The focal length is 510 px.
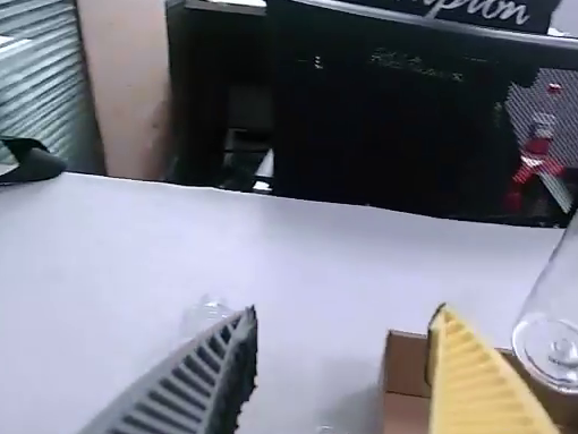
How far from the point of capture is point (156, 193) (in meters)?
0.530

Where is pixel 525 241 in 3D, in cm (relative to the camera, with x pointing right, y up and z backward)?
(23.5, -2.5, -50.9)

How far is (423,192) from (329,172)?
0.408ft

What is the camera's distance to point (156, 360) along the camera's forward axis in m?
0.350

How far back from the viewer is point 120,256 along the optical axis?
1.444 ft

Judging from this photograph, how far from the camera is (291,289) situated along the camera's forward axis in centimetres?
42.2

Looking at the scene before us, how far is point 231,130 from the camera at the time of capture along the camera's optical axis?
6.428 feet

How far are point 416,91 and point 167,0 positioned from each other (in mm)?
1039

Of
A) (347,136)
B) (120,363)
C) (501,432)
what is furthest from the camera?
(347,136)

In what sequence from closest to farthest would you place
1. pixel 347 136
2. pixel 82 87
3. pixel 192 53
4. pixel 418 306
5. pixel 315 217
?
1. pixel 418 306
2. pixel 315 217
3. pixel 347 136
4. pixel 82 87
5. pixel 192 53

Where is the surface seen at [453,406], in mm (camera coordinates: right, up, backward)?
(30, -35, -95)

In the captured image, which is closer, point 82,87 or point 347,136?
point 347,136

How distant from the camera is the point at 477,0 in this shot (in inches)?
29.60

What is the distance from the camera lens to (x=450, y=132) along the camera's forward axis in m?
0.594

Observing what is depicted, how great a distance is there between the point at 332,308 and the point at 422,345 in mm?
101

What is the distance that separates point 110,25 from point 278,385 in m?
0.916

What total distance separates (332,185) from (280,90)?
152mm

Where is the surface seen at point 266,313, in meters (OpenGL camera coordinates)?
(-0.017, -0.075, -0.397)

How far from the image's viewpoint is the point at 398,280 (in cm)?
44.3

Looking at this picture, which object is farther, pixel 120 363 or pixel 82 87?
pixel 82 87

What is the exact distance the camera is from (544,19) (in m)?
0.777

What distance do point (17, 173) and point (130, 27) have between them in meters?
0.720

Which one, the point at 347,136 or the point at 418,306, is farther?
the point at 347,136
